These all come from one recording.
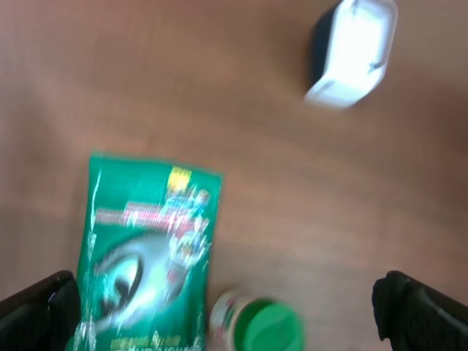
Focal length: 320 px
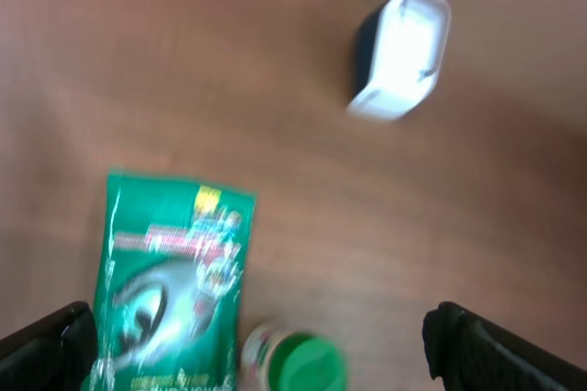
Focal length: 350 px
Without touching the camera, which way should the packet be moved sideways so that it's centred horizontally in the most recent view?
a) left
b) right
b
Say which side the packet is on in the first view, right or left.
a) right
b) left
b
